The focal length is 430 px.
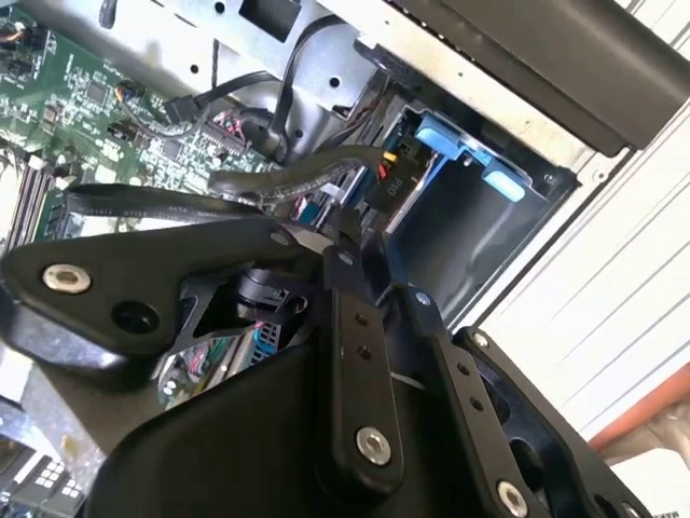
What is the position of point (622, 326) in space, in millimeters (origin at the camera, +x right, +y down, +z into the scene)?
(243, 60, 368)

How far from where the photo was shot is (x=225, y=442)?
0.062m

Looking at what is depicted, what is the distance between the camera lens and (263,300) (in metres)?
0.104

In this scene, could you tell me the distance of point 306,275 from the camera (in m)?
0.110

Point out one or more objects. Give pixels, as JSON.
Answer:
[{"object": "black cable connector", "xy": [388, 182]}]

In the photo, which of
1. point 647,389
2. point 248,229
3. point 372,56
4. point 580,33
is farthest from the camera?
point 647,389

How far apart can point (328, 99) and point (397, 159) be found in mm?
69

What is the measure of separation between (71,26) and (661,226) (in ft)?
1.470

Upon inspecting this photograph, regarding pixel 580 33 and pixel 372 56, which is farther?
pixel 372 56

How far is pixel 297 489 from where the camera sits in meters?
0.060

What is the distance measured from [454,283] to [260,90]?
0.610ft

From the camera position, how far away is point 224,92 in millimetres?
268

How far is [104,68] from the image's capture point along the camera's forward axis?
280mm

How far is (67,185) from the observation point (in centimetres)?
29.6

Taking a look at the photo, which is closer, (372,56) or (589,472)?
(589,472)

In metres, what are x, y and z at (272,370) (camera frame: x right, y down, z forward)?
(-0.013, 0.021, 0.078)

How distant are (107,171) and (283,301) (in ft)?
0.878

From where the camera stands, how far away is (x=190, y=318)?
0.090 m
